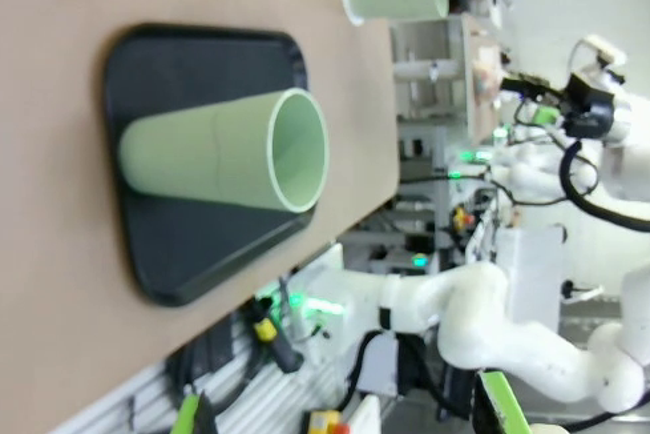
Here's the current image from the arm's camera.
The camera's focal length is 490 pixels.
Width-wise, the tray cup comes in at 73mm.
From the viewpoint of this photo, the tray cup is 320mm away.
